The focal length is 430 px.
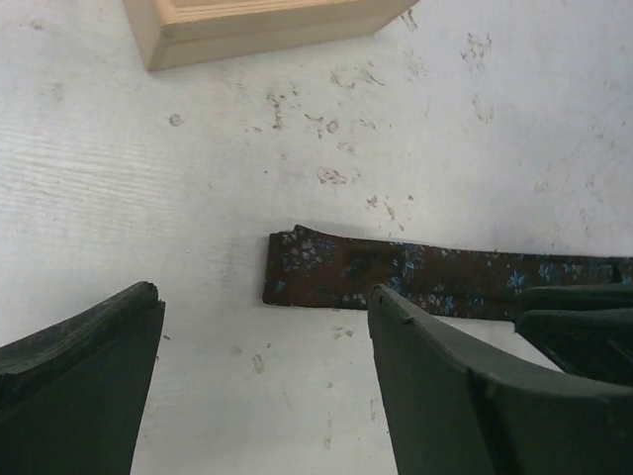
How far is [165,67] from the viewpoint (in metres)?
0.22

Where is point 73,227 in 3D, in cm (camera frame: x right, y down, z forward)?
(-12.0, -0.5, 20.0)

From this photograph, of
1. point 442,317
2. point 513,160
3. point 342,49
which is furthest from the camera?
point 513,160

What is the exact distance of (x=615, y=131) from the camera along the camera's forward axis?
0.44m

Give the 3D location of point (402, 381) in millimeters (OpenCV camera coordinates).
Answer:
(21, 36, 109)

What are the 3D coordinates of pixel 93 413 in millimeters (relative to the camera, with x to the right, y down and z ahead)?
(-50, 39, 91)

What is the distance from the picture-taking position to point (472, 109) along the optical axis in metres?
0.34

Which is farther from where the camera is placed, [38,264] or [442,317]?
[442,317]

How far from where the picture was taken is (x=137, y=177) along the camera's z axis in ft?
0.71

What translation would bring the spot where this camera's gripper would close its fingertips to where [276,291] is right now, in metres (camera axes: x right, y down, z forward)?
(-0.004, 0.011, 0.090)

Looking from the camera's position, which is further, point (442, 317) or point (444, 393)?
point (442, 317)

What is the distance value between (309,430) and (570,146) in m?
0.33

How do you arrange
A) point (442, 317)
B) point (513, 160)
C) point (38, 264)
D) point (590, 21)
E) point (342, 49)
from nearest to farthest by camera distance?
point (38, 264)
point (342, 49)
point (442, 317)
point (513, 160)
point (590, 21)

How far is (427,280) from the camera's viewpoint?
0.29 m

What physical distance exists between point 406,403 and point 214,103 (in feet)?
0.63

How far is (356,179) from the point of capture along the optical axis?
285 millimetres

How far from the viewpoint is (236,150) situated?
244 millimetres

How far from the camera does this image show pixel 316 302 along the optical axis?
25.2 cm

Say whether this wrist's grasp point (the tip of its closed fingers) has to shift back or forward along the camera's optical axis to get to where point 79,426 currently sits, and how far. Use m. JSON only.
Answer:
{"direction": "back", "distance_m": 0.063}

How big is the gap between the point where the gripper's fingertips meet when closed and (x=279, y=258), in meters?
0.09

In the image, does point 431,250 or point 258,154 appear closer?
point 258,154

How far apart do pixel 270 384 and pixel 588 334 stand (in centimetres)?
16.3

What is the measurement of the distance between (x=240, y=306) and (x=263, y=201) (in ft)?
0.20

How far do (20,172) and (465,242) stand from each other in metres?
0.29

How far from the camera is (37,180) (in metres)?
0.19

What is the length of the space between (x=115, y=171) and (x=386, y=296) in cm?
15.7

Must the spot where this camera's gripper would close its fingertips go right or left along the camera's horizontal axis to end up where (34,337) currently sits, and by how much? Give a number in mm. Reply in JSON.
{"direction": "left", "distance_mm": 43}
